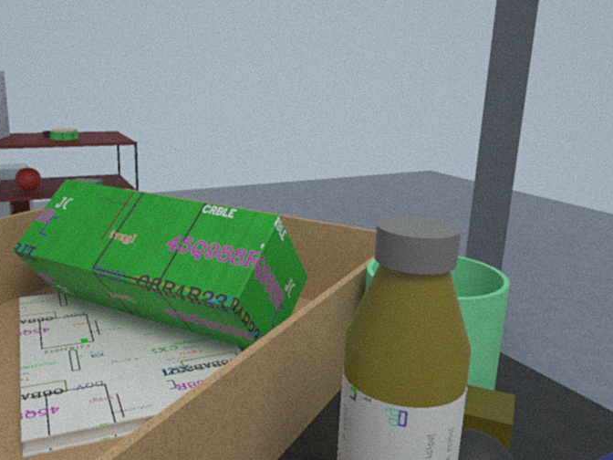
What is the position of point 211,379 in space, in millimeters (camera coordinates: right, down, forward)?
(-40, 63, 250)

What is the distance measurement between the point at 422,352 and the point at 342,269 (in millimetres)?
298

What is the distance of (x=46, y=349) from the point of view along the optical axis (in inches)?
15.56

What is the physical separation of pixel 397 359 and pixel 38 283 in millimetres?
410

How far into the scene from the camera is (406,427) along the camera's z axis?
214mm

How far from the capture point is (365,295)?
226 mm

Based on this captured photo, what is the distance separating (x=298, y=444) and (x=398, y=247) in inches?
6.75

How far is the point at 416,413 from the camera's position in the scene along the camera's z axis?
213 millimetres

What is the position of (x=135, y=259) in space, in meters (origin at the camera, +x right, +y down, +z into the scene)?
(-0.118, 0.020, 0.403)

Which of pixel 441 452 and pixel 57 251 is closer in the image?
pixel 441 452

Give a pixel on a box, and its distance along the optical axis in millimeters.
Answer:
(168,259), 395 millimeters

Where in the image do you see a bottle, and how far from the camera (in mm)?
[407,350], 209 mm

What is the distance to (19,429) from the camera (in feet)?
1.067

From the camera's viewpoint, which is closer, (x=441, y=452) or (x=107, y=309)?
(x=441, y=452)

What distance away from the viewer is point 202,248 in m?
0.393

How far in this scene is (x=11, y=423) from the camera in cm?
33.0

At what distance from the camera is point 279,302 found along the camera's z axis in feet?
1.355

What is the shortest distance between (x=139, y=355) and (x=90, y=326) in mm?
63

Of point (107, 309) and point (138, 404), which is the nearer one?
point (138, 404)

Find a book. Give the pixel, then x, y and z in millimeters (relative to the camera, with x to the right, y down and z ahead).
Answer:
(101, 371), at (-130, 90, 371)
